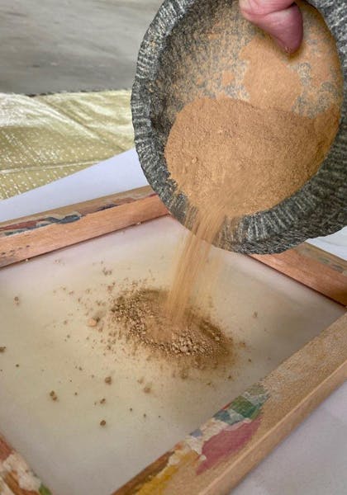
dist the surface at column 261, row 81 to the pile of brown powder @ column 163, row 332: 185 mm
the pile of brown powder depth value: 562 mm
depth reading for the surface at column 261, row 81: 546 mm
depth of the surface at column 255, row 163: 532 mm
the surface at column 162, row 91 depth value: 558 mm
